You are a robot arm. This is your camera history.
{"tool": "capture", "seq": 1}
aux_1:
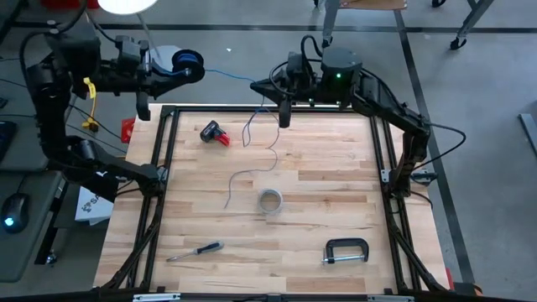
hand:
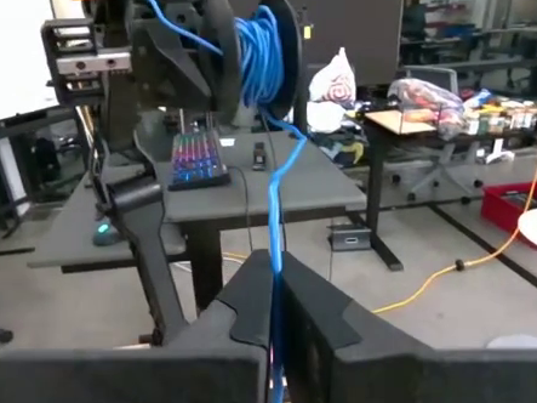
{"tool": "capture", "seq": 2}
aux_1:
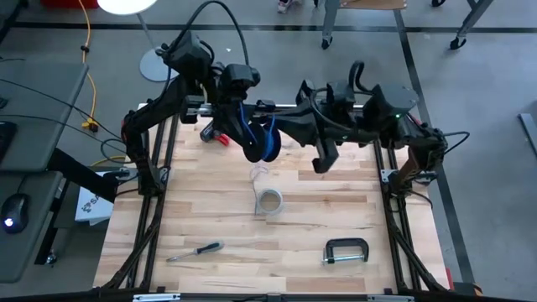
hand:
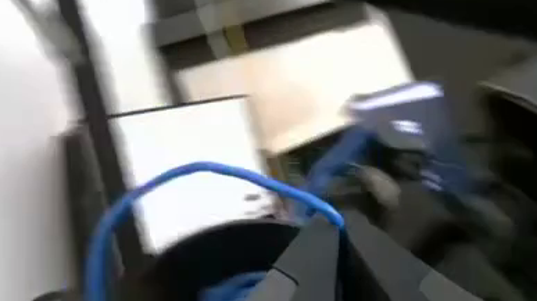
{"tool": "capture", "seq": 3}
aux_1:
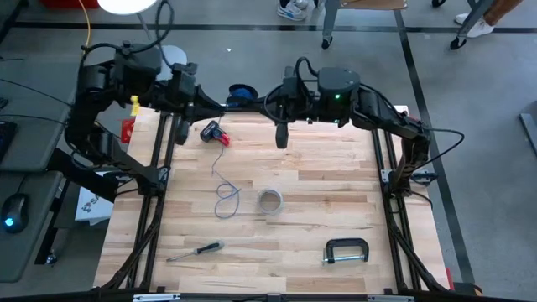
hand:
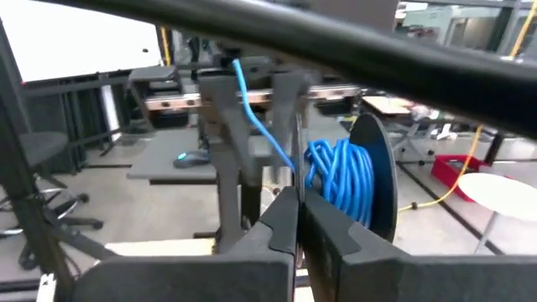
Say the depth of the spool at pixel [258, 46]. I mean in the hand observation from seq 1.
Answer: Somewhere near 21 centimeters.
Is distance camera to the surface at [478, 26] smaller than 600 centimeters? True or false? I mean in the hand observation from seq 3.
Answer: true
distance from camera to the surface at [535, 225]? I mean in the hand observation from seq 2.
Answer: I'd say 17 centimeters.
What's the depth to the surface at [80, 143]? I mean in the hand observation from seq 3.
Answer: About 246 centimeters from the camera.
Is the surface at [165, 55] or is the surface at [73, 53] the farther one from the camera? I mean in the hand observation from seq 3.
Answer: The surface at [165, 55] is more distant.
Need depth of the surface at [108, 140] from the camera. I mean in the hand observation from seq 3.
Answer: Roughly 296 centimeters.
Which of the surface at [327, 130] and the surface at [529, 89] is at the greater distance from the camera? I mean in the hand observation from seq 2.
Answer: It's the surface at [327, 130].
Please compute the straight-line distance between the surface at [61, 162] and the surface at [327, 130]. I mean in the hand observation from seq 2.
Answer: Around 177 centimeters.
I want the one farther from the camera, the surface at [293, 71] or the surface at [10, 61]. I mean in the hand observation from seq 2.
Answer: The surface at [293, 71] is the farther one.
